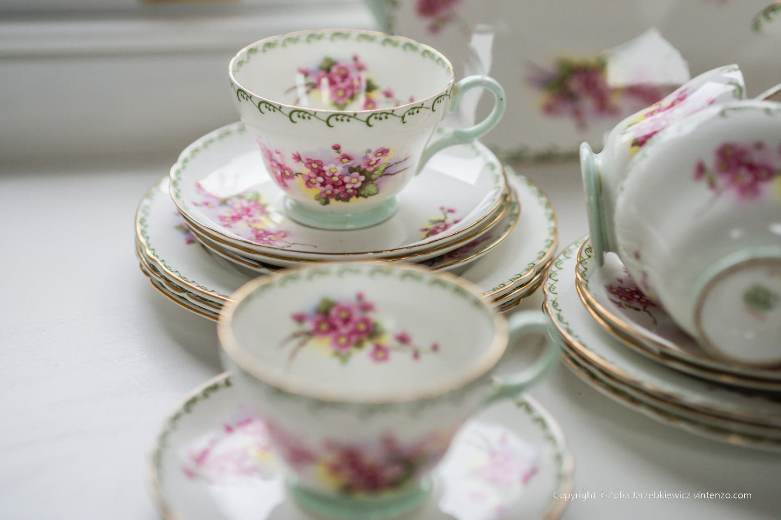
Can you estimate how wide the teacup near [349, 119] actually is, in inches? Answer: Roughly 4.1 in.
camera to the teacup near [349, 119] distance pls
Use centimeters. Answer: It's about 43.5 cm away.
